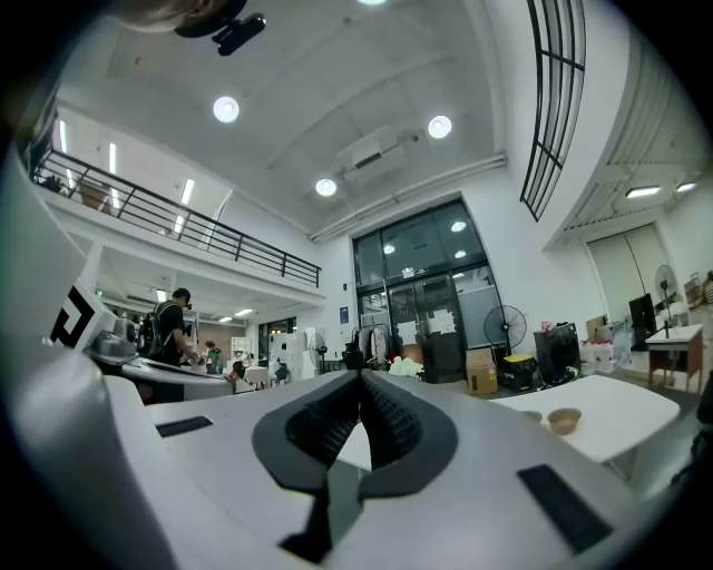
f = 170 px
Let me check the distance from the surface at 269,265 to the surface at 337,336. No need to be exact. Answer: 294 centimeters
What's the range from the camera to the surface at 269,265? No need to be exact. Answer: 449 centimeters
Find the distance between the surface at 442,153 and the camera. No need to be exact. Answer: 395 centimeters
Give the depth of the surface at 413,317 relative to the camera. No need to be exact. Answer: 440 centimeters
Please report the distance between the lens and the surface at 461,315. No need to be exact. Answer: 376 centimeters
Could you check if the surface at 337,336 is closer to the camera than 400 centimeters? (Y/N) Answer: N
